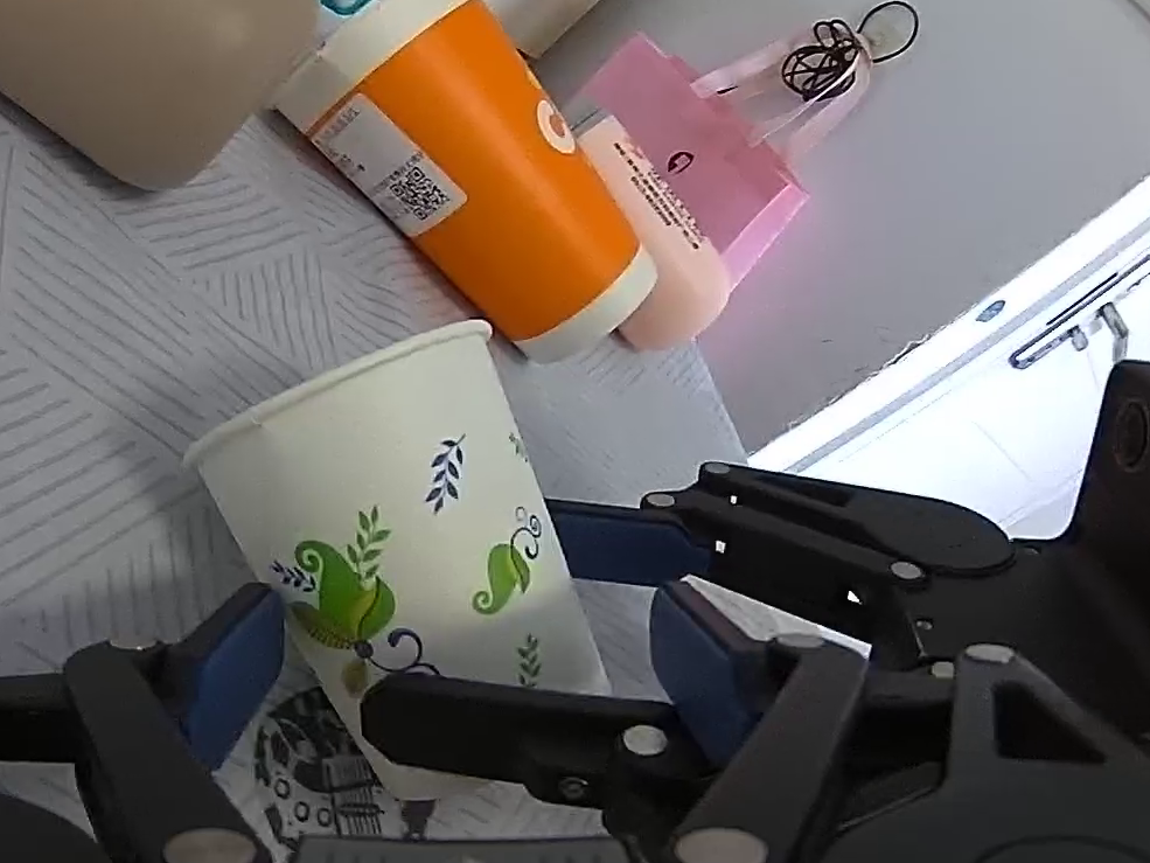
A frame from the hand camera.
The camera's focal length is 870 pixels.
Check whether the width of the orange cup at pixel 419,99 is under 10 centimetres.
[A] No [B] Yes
B
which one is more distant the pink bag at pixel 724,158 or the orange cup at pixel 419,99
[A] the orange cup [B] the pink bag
B
